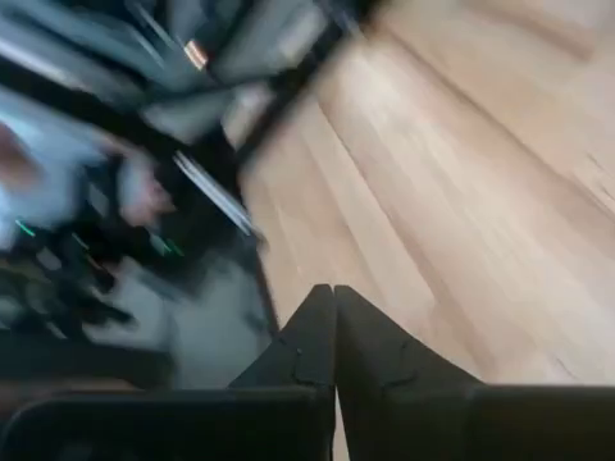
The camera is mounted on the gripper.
Quick sanity check: pixel (592,292) more than 27 in out from the camera?
Answer:
no
Which of pixel (415,254) or pixel (426,80) is the shorter distance from the camera?
Answer:
pixel (415,254)
Find the distance between pixel (392,211) and pixel (291,126). In inches, please. Digits only.
Answer:
11.1
At what distance from the camera does pixel (392,211) appear? In inches, please. Digits only.
Answer:
17.5
